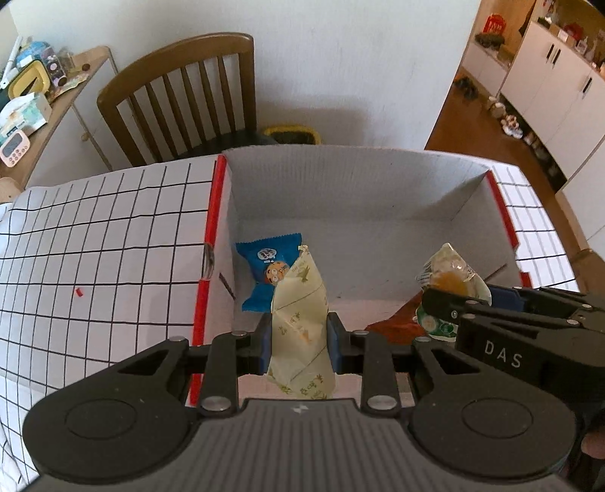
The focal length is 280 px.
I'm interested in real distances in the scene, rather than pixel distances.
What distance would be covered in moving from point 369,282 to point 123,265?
0.29 meters

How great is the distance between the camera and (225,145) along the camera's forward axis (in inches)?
33.41

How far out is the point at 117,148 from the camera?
73.5 centimetres

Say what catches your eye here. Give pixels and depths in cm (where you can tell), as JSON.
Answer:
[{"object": "clear packet", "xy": [452, 276]}, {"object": "pale cream packet", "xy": [300, 325], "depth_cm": 13.3}, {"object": "blue cookie packet", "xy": [268, 272], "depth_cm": 25.7}, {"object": "wooden chair", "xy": [181, 94], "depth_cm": 69.0}, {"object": "grey cardboard box", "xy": [340, 189], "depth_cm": 28.7}, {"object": "brown wrapper", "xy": [397, 323], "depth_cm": 25.4}]

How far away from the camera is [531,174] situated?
1492mm

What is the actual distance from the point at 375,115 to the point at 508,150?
1.33m

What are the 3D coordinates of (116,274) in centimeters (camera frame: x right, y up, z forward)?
(-22.7, -2.7, 29.7)

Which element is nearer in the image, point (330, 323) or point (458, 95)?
point (330, 323)

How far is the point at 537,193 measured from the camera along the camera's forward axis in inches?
55.52

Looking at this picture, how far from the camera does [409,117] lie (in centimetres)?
109.8

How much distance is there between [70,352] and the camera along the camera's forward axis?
0.25 m

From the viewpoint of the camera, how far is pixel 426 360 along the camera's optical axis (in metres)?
0.08

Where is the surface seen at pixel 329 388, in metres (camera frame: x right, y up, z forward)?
(0.015, -0.070, 0.133)

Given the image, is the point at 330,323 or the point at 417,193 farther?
the point at 417,193

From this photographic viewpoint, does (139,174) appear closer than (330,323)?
No

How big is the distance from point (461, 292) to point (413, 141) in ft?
4.25

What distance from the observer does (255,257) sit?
0.28 meters

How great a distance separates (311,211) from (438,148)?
159.3 cm
